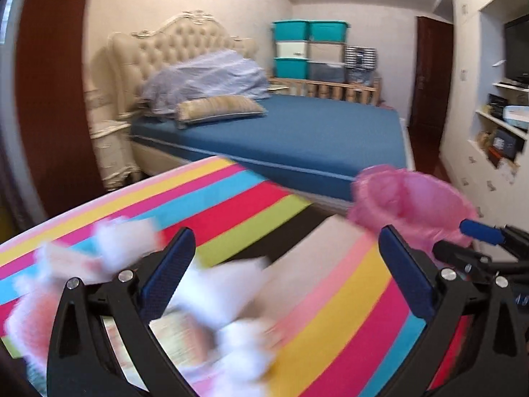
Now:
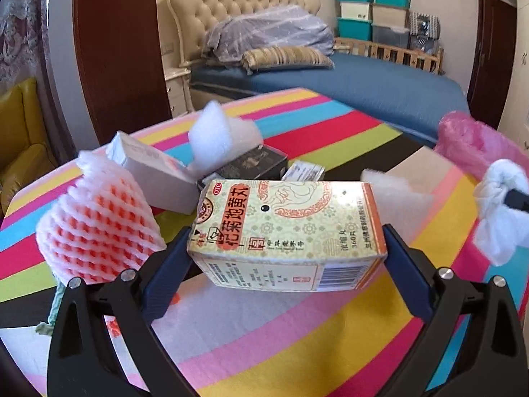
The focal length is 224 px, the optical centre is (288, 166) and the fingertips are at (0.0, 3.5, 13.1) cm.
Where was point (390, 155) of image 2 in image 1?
[291, 234]
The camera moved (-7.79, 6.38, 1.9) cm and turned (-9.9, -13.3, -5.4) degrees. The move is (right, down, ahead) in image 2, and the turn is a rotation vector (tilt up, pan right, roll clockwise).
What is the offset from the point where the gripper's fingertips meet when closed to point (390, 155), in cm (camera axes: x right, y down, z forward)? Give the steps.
Match in image 1: (291, 234)
Lens distortion: too large to triangulate
Estimated depth ≈ 29.0 cm
Right of the camera ≈ 14.3 cm
Down from the camera ≈ -1.6 cm
Offset = (right, down, depth) - fingertips = (14.3, -1.6, 29.0) - (0.0, 3.5, 13.1) = (14.3, -5.1, 15.9) cm
If I closed now, would that point be between the fingertips? no
